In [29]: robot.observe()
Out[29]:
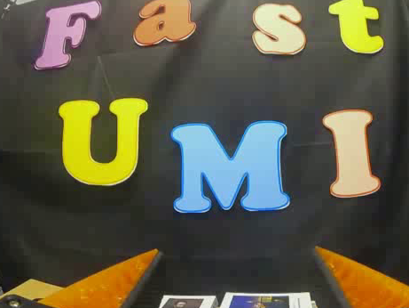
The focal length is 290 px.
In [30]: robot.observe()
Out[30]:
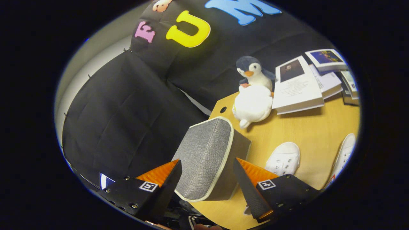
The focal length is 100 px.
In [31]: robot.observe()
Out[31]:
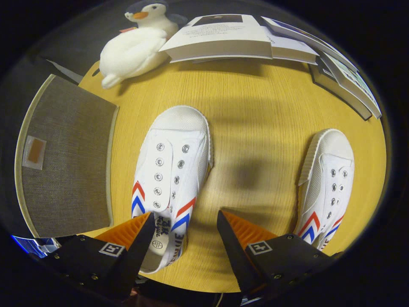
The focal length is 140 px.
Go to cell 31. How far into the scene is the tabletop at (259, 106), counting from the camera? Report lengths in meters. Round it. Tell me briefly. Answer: Roughly 0.18 meters.
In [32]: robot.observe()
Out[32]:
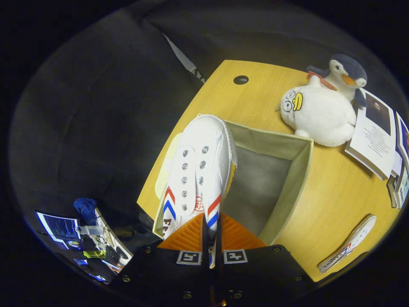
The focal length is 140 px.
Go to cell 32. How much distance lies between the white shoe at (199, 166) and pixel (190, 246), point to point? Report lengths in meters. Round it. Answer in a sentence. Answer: That's roughly 0.08 meters.
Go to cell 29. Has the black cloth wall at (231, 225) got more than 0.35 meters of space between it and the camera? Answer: Yes
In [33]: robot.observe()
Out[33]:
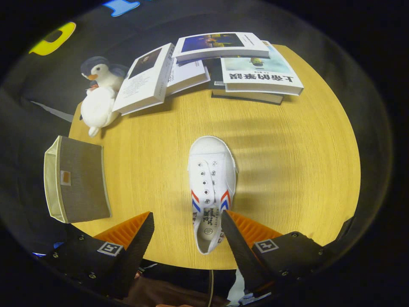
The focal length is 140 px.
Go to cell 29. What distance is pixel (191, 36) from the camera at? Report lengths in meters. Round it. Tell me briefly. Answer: 0.96 meters from the camera.
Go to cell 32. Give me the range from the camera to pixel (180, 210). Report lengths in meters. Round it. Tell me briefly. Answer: Maybe 0.14 meters.
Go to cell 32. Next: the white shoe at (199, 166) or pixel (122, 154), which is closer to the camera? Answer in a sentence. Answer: Pretty sure it's the white shoe at (199, 166).
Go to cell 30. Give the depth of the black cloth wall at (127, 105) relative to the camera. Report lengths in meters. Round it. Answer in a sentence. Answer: It's about 0.83 meters away.
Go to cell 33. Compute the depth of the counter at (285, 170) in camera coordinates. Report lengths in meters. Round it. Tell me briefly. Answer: Looks like 0.26 meters.
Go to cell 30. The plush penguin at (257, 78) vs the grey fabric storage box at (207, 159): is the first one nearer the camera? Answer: No
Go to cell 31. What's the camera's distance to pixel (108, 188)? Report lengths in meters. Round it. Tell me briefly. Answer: Looks like 0.20 meters.
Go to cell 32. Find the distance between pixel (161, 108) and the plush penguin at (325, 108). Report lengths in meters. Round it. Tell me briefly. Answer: About 0.86 meters apart.
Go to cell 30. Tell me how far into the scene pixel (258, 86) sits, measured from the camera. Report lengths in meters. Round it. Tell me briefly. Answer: 0.34 meters from the camera.
